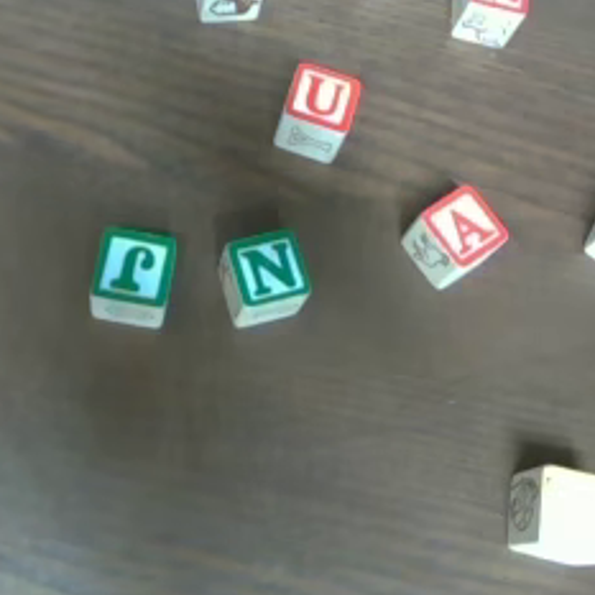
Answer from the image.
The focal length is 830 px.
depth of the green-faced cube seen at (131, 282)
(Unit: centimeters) Estimated at 32.8 centimeters.
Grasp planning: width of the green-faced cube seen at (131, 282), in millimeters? I'd say 30 millimeters.
